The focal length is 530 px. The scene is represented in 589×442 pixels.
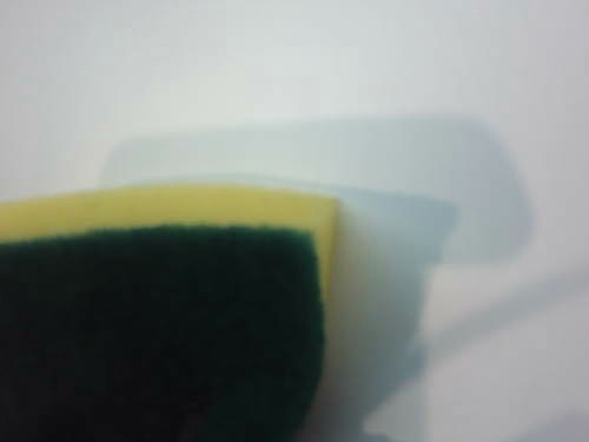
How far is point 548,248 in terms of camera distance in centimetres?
7.8

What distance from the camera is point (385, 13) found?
0.087 meters

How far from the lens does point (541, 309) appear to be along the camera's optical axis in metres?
0.078

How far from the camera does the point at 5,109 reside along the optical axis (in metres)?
0.125

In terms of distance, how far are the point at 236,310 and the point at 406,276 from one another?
3.4 centimetres

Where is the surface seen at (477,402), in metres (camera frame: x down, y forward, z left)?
(0.027, 0.082, -0.027)

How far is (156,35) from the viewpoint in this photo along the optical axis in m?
0.106

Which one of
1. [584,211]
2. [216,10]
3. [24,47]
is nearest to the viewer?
[584,211]

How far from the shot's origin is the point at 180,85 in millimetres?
104

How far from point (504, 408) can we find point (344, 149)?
0.151 feet

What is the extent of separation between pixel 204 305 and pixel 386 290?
0.117 ft

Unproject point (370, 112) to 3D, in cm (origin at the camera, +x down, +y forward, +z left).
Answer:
(-1.8, 8.8, -1.2)

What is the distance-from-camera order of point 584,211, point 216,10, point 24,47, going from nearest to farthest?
point 584,211 → point 216,10 → point 24,47

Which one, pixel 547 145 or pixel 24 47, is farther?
pixel 24 47

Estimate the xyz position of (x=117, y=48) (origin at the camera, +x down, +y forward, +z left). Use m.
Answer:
(-0.036, 0.110, 0.037)

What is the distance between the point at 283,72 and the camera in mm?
95

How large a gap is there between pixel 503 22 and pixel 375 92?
0.069 ft

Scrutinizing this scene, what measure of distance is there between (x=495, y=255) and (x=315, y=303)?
3.2 centimetres

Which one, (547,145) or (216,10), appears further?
(216,10)

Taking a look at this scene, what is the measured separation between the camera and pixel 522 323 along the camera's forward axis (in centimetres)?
7.9

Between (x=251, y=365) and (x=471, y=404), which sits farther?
(x=251, y=365)

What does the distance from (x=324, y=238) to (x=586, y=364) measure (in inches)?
1.69

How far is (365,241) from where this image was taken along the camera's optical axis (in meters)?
0.089
